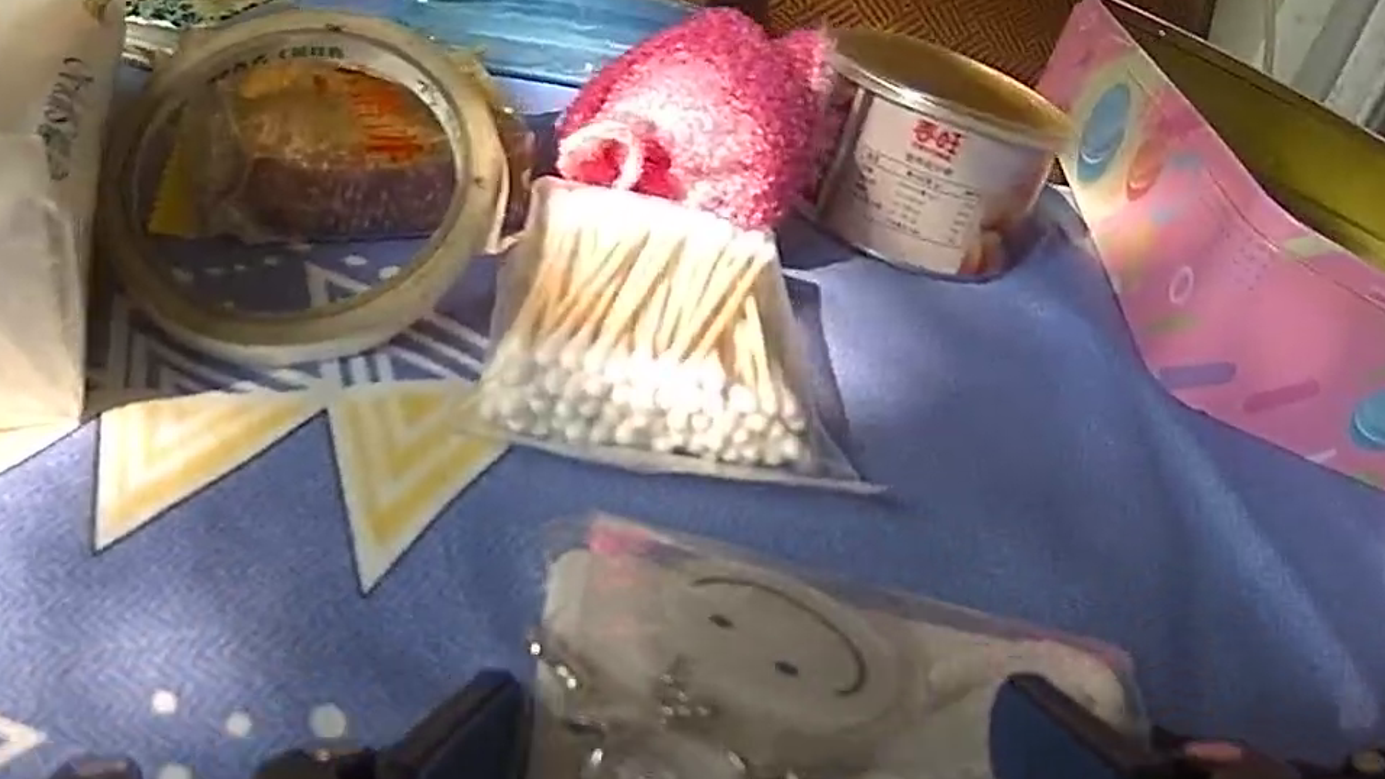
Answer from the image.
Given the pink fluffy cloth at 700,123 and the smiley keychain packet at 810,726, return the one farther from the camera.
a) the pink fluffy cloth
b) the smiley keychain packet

a

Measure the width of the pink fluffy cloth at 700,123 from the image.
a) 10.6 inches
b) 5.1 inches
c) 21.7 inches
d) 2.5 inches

d

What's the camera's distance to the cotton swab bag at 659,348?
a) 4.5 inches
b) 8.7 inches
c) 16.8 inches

b

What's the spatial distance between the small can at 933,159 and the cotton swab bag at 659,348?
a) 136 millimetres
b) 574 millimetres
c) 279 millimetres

a

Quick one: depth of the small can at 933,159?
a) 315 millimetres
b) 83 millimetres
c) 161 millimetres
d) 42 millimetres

a

